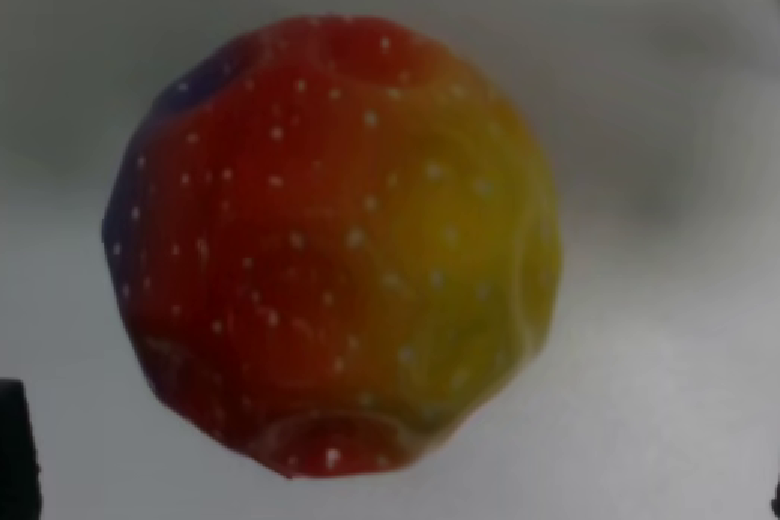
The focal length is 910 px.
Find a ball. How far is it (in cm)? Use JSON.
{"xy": [331, 242], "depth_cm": 10.5}
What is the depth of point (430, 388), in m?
0.110
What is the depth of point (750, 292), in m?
0.159
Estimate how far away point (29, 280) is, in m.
0.165
